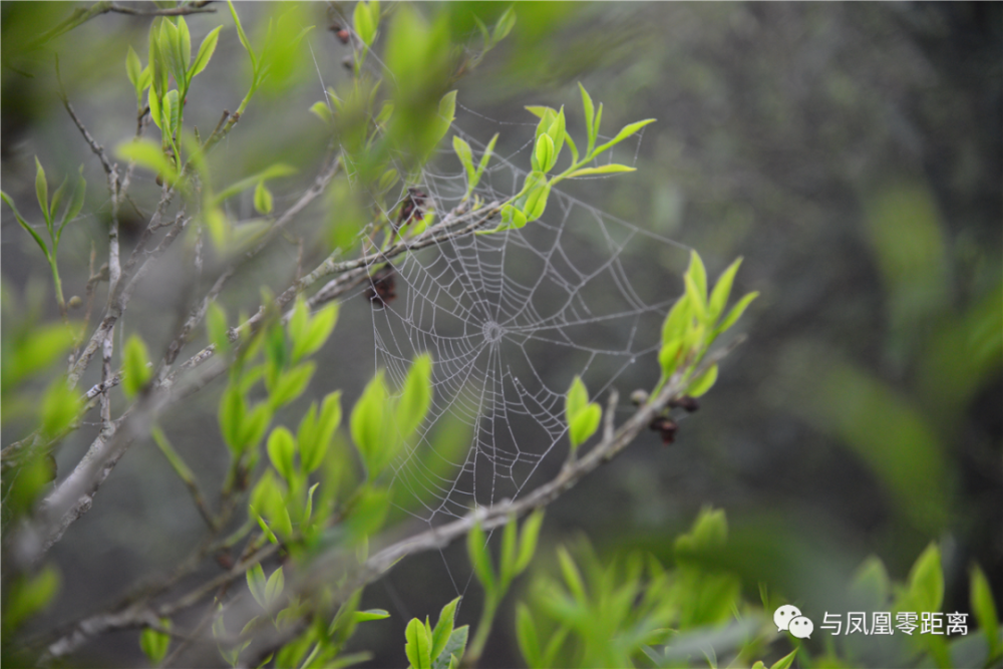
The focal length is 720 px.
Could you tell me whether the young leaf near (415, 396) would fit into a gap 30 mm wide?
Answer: yes
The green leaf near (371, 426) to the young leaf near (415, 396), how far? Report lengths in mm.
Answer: roughly 21 mm
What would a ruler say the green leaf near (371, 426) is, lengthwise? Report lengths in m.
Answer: roughly 0.042 m
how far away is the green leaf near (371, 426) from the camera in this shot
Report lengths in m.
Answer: roughly 0.272 m
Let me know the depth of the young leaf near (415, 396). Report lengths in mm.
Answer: roughly 280 mm
